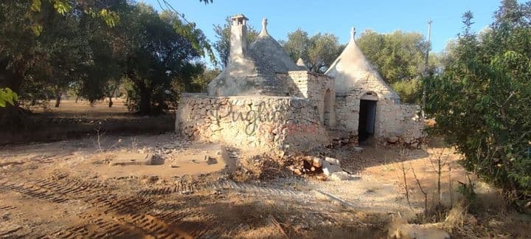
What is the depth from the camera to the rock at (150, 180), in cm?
613.9
